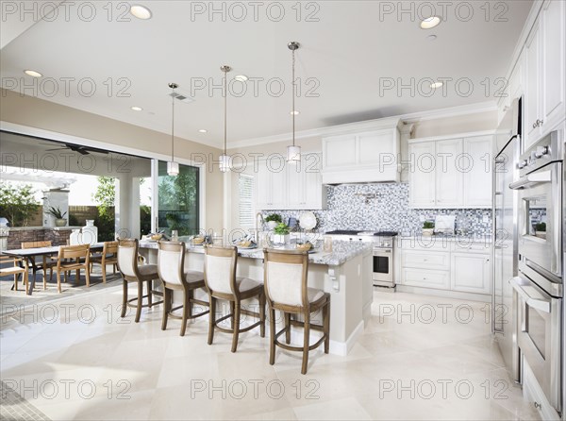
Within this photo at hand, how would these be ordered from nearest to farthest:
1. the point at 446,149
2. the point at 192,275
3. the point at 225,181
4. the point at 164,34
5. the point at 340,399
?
the point at 340,399
the point at 164,34
the point at 192,275
the point at 446,149
the point at 225,181

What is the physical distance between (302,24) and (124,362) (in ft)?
10.7

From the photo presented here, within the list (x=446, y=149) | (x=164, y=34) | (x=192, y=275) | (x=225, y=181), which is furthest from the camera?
(x=225, y=181)

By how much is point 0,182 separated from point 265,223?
202 inches

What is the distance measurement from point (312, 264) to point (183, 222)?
392cm

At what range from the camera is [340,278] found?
2658 millimetres

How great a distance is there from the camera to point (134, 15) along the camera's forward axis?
7.86ft

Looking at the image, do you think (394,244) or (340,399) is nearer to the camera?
(340,399)

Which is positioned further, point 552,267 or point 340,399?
point 340,399

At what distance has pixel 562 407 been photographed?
4.81 ft

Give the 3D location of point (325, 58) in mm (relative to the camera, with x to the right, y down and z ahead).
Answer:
(443, -1572, 3061)

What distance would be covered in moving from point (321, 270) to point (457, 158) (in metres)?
3.03

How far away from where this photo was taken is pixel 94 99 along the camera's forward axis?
411 cm

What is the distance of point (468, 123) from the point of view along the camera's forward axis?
4461 mm

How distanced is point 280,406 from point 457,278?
11.0ft

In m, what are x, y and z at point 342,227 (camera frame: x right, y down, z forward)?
(1.12, 0.33, 5.52)

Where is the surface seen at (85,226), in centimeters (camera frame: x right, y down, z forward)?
(-463, 36, 695)

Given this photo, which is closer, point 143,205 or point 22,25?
point 22,25

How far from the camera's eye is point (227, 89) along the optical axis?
384cm

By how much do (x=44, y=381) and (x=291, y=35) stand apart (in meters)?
3.49

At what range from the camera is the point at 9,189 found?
5.87 metres

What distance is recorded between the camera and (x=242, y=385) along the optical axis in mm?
2215

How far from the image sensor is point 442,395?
211cm
